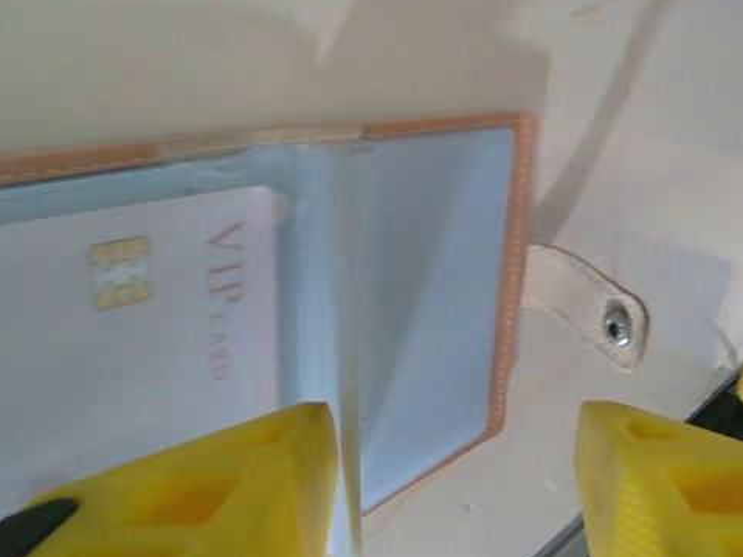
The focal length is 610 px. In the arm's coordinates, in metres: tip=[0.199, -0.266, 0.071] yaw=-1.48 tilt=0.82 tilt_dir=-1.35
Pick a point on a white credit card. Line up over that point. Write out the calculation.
White credit card: at (120, 300)
Going straight down, the gripper lands at: (293, 327)
Gap right in the picture ≈ -0.030 m
Gap up in the picture ≈ 0.019 m
Picture right, in the arm's axes = (cos(yaw), sin(yaw)) = (cos(-1.48), sin(-1.48)) = (0.091, -0.996)
Picture up, in the arm's axes = (-sin(yaw), cos(yaw)) = (0.996, 0.091)
Move = gap right × picture right + gap up × picture up = -0.030 × (0.091, -0.996) + 0.019 × (0.996, 0.091) = (0.016, 0.032) m
New position = tip + move = (0.199, -0.266) + (0.016, 0.032) = (0.215, -0.234) m
Distance to move = √(0.016² + 0.032²) = 0.036 m
Lined up to begin with (within 0.02 m)? 0.036 ≥ 0.02, so no
